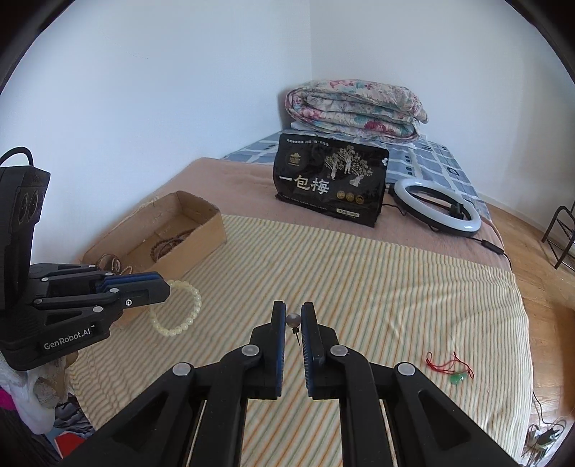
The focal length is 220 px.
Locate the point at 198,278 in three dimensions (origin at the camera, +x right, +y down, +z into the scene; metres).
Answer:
(-0.141, 0.046, 0.325)

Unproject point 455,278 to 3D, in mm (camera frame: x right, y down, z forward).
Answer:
(285, 49, 299)

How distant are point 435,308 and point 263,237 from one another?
0.31m

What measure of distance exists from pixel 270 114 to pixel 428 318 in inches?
44.87

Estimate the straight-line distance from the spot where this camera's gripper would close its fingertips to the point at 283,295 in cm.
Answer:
17.3

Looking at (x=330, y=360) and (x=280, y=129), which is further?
(x=280, y=129)

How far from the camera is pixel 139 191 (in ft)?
1.77

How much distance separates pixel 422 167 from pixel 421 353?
2.512 ft

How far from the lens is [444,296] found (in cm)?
27.4

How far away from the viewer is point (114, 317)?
0.327 feet

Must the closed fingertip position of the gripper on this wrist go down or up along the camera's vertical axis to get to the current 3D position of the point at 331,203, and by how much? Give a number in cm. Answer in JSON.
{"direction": "up", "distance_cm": 12.9}

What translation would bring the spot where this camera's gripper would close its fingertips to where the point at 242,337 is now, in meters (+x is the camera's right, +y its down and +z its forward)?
(-0.058, 0.071, 0.124)

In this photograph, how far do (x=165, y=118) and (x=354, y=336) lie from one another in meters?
0.74

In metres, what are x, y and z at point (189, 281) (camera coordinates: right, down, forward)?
(-0.155, 0.050, 0.322)

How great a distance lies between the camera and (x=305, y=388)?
0.672 ft

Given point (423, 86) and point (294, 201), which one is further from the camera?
point (423, 86)

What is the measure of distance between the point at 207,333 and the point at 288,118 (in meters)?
1.29

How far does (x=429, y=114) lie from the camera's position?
3.469 ft

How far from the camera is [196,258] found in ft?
1.11

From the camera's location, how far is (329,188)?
1.388 feet

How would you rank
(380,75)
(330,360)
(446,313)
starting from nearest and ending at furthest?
(330,360)
(446,313)
(380,75)

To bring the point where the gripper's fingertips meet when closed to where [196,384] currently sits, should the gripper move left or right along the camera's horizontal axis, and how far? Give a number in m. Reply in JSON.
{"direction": "left", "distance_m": 0.032}

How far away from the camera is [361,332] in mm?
252

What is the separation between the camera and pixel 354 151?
1.207 feet

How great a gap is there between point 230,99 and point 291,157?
562 millimetres

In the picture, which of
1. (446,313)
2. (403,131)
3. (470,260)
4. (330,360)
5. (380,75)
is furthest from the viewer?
(380,75)

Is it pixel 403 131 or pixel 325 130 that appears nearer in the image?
pixel 403 131
